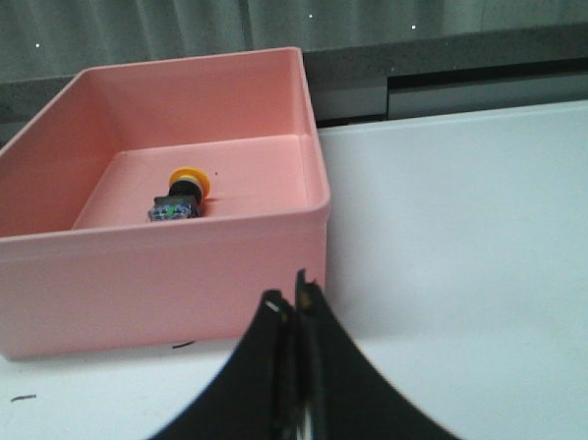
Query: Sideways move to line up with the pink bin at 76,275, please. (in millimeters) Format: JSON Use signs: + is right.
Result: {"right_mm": -125}
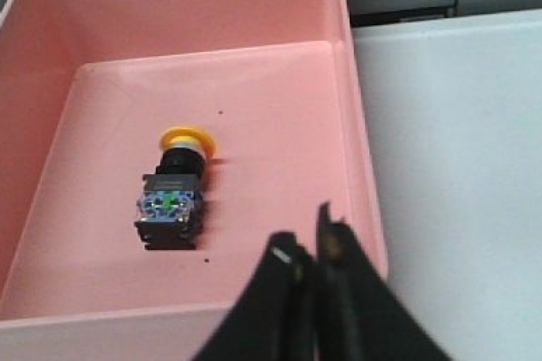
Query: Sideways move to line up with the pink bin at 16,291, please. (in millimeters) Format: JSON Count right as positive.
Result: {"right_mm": -180}
